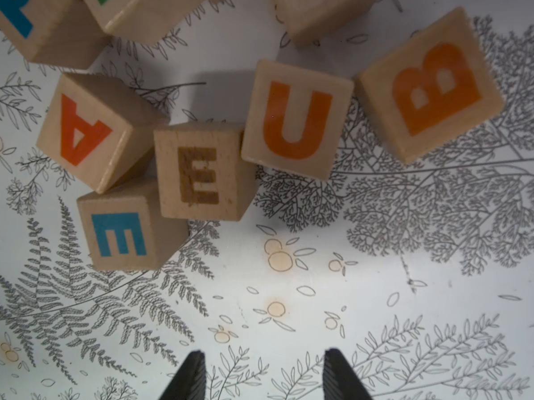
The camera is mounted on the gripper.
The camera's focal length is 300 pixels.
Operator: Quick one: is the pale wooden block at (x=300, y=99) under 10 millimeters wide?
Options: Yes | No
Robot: No
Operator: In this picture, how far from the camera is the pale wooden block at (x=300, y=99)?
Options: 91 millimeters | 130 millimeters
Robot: 91 millimeters
